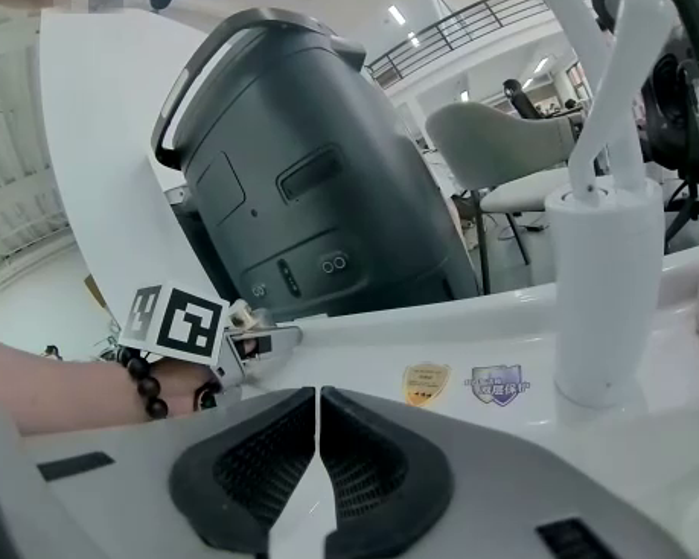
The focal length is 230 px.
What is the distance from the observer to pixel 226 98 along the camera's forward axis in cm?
33.4

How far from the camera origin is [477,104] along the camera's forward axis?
456 millimetres

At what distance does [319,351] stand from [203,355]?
0.445 feet

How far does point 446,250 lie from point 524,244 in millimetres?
874

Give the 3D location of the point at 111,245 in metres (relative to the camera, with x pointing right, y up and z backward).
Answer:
(-0.536, 0.079, -0.363)

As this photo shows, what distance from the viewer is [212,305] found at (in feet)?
0.614

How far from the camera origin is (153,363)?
6.30 inches

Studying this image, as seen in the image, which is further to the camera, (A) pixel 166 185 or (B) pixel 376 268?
(A) pixel 166 185

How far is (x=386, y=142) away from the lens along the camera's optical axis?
1.182 ft

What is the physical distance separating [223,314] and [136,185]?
0.521 meters

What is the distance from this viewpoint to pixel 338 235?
38.5cm

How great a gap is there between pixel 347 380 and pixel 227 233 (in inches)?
17.41

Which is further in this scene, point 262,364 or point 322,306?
point 322,306

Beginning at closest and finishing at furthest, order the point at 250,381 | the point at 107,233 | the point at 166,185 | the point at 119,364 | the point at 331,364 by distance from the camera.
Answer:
the point at 119,364, the point at 331,364, the point at 250,381, the point at 107,233, the point at 166,185

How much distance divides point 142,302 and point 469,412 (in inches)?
11.26

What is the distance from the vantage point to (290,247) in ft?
1.400

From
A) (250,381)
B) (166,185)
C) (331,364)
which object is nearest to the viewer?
(331,364)

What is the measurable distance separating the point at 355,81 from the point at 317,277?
37.1 cm

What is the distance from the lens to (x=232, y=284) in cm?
57.0

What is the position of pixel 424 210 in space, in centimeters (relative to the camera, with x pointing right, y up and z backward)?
(13.3, 12.1, -39.7)

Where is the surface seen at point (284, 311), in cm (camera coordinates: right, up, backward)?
(-15.0, -7.4, -51.2)

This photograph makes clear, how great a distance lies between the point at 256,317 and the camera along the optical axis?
0.912ft

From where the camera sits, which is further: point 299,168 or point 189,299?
point 299,168
